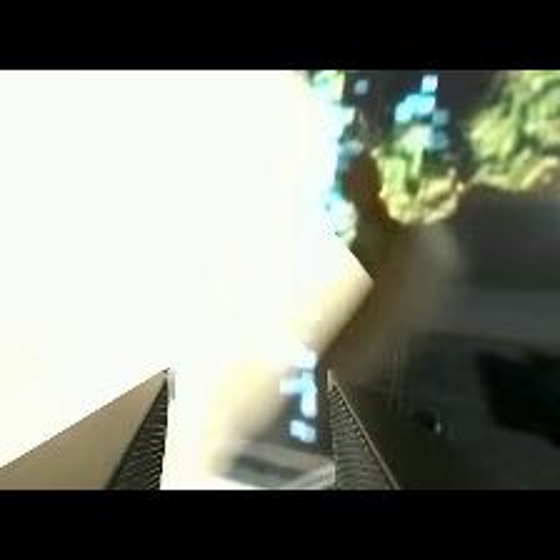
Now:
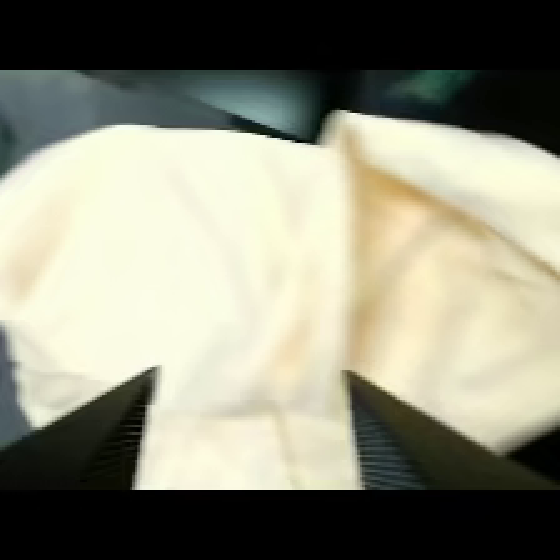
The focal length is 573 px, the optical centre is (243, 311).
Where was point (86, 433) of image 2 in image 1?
on the gripper
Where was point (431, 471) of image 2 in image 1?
on the gripper
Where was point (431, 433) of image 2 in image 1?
on the gripper
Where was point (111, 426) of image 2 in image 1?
on the gripper
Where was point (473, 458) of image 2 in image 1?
on the gripper
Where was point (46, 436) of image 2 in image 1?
on the gripper
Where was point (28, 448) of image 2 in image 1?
on the gripper
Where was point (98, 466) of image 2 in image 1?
on the gripper
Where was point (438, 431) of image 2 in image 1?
on the gripper
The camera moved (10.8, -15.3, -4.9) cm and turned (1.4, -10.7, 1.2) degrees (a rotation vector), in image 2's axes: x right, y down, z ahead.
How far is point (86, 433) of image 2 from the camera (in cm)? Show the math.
In image 1: it moves with the camera, so can't triangulate
Depth by eye ~ 12.1 cm
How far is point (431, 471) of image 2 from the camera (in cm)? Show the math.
In image 1: it moves with the camera, so can't triangulate
Depth by eye ~ 10.9 cm
